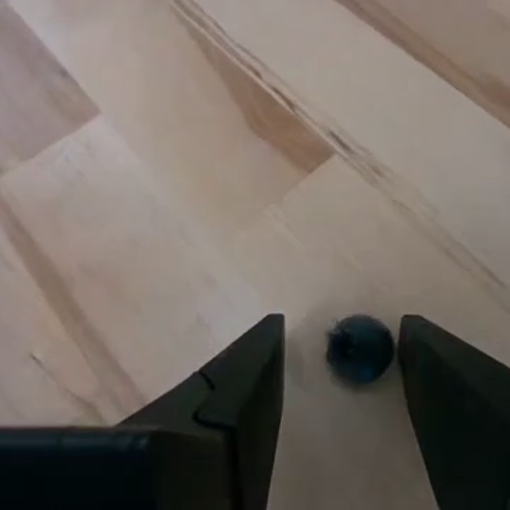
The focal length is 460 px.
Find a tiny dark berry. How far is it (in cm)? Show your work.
Position in the image: (359, 347)
Opposite edges: (360, 315), (360, 386)
Apparent size = 386 − 315 = 71 px
Physical size ≈ 1.6 cm
Distance from the camera = focal length × physical size ÷ apparent size = 460 × 1.6 ÷ 71 = 10.4 cm
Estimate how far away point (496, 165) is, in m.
0.127
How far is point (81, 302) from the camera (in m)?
0.115
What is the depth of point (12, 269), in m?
0.120
